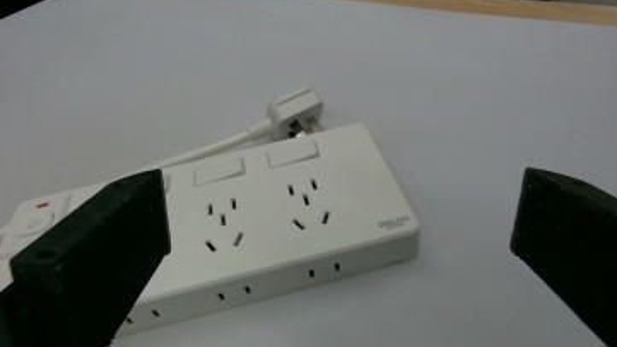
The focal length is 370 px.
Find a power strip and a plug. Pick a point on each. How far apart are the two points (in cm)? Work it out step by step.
Power strip: pixel (293, 217), depth ≈ 18.7 cm
Plug: pixel (293, 110), depth ≈ 23.9 cm
Gap in the image plane ≈ 6.1 cm
Depth gap = 23.9 − 18.7 = 5.2 cm
Distance = √(gap in the image plane² + depth gap²) = √(6.1² + 5.2²) = 8.0 cm
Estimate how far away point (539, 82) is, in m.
0.281
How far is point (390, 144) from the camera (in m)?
0.251
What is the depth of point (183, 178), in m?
0.215
